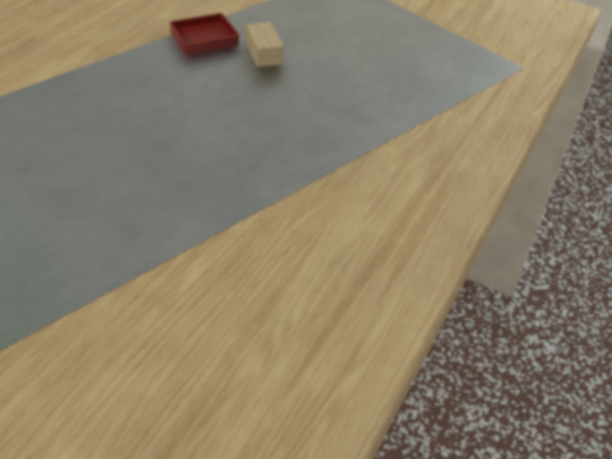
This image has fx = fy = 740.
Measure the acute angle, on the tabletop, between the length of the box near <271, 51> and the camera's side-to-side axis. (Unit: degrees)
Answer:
74
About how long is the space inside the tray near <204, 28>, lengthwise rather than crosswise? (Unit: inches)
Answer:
2.4
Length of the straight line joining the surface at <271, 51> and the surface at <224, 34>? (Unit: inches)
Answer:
3.2
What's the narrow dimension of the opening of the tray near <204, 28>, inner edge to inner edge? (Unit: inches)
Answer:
2.1
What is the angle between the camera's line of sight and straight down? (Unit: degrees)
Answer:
47
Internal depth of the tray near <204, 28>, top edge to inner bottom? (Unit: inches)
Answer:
0.4
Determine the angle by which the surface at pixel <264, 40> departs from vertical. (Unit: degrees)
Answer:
89
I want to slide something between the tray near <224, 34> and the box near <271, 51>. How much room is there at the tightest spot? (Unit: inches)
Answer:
0.3
